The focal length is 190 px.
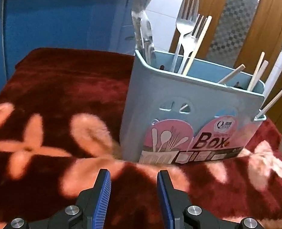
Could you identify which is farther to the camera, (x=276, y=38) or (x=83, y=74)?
(x=276, y=38)

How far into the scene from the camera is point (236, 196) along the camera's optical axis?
0.625 feet

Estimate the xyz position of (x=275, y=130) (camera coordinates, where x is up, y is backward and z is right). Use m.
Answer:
(-0.031, -0.351, 0.312)

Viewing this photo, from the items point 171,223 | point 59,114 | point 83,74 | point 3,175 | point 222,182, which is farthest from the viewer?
point 83,74

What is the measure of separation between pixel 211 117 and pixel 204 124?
0.010 meters

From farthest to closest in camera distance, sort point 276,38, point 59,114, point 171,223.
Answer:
point 276,38 > point 59,114 > point 171,223

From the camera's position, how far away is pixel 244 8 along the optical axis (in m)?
1.114

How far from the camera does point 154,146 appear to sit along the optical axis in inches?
7.56

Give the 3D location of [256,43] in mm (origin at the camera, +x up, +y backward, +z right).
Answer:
(580, -1203, 916)

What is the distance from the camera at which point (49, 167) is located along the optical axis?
6.61 inches

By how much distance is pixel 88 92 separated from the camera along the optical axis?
0.289m

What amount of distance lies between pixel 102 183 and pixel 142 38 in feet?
0.459

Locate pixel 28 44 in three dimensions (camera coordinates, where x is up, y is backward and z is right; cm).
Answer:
(25.2, -53.3, -38.7)

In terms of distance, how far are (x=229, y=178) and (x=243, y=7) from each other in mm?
1455

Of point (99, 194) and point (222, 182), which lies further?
point (222, 182)

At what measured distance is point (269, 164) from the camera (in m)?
0.253

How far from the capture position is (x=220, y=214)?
0.548 ft

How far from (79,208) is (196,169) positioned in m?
0.171

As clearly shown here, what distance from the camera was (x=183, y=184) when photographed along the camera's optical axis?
0.191m

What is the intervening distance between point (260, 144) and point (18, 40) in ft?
2.383

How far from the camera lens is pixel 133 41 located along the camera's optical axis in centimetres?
148.4

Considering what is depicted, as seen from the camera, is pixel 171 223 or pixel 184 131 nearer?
pixel 171 223

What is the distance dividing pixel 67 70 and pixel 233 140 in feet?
1.008
